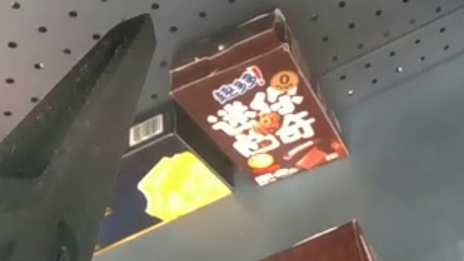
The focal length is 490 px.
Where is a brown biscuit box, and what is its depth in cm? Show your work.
Location: (242, 88)
Edges: (204, 131), (309, 79)
Apparent size = √((309 - 204)² + (131 - 79)²) = 117 px
Actual size ≈ 9.4 cm
Depth = focal length × actual size / apparent size = 490 × 9.4 / 117 = 39.4 cm
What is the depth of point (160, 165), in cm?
40.4
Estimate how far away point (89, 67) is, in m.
0.100
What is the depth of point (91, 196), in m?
0.091
